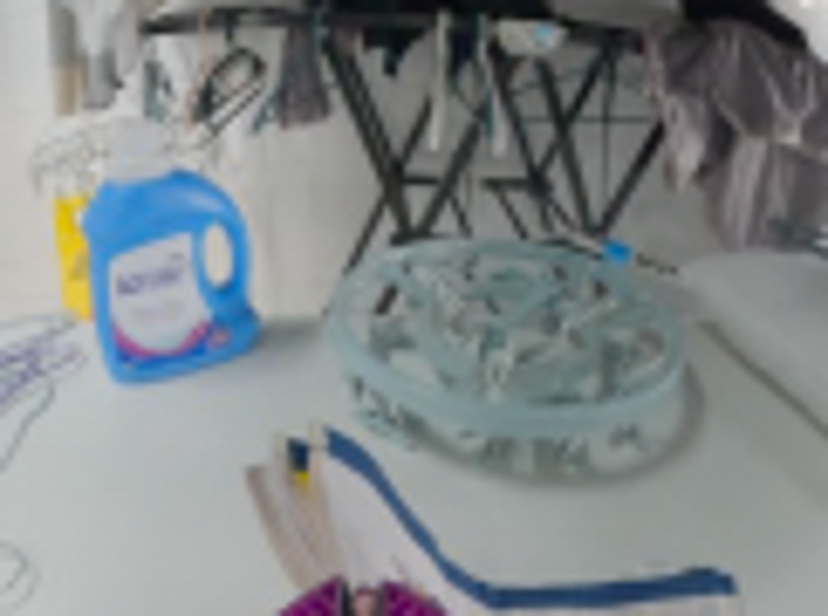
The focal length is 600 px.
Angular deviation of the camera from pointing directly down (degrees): 62
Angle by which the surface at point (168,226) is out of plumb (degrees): 6
